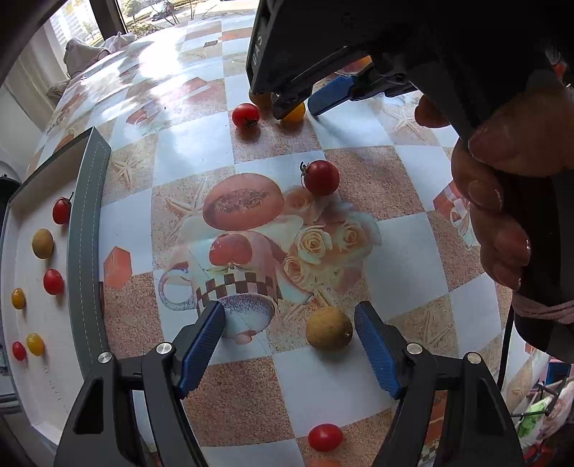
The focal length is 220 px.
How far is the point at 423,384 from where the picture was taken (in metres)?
0.05

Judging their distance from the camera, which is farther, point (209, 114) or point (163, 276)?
point (209, 114)

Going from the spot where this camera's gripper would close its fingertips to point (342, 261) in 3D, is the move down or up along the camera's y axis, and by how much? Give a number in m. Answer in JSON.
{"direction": "up", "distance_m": 0.025}

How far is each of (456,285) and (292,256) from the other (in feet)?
0.42

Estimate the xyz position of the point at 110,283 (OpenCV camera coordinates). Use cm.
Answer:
(-13.0, 2.7, 12.0)

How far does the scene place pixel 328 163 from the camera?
0.13 meters

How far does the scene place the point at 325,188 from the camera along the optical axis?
0.429 ft

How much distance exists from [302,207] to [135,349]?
0.493 feet

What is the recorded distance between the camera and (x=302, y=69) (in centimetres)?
8.2

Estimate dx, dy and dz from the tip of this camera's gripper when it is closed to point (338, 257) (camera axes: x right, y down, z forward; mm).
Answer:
(31, -28, 3)

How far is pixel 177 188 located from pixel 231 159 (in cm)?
4.5

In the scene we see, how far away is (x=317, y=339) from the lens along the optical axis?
10.3 cm

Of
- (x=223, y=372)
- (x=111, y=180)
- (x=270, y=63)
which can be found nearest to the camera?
(x=270, y=63)

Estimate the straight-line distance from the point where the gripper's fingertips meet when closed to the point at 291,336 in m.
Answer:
0.02

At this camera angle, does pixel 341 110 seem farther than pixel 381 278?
Yes

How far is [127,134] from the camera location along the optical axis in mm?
156

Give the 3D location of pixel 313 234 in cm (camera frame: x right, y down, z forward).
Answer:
(1.5, -0.7, 13.7)

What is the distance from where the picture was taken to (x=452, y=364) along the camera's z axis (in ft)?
0.20

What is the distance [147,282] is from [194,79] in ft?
0.71

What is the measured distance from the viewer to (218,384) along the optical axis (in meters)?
0.11

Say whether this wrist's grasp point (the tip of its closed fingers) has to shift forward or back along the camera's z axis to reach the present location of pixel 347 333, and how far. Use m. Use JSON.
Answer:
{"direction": "back", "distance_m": 0.027}

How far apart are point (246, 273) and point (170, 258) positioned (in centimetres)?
5.2

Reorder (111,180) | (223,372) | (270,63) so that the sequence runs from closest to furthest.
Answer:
(270,63) < (223,372) < (111,180)

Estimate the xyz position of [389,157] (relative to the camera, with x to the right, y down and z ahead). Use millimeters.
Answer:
(82, -72, 158)

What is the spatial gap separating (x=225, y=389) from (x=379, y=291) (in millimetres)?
113

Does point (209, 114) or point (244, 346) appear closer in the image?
point (244, 346)

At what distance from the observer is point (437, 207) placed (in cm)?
14.8
